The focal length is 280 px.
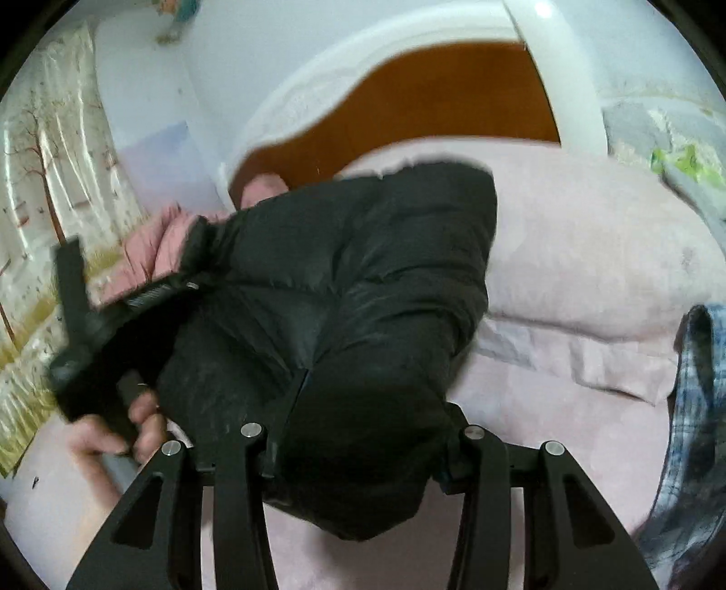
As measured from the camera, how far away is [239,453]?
6.5 centimetres

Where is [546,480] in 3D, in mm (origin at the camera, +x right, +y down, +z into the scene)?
(50, 48, 53)

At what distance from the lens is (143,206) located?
90.3 cm

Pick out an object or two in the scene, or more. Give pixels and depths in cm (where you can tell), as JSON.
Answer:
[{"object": "bed", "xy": [578, 427], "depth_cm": 12.1}, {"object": "black puffer jacket", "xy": [345, 290]}]

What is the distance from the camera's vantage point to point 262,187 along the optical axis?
774mm

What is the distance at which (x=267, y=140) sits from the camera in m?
0.816

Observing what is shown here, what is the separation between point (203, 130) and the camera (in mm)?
1039

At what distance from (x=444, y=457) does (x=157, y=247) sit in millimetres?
948

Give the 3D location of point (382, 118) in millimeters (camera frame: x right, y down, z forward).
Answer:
(46, -431, 539)

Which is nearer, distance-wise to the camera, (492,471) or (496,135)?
(492,471)

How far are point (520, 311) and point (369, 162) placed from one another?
0.360m

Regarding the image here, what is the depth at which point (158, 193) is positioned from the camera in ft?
3.115

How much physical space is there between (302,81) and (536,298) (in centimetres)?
83.6

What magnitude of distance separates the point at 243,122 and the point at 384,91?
2.310ft

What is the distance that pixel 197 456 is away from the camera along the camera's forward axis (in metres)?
0.068

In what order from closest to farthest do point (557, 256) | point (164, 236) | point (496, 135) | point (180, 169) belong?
point (557, 256)
point (496, 135)
point (164, 236)
point (180, 169)

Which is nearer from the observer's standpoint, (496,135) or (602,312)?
(602,312)

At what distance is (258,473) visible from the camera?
66mm
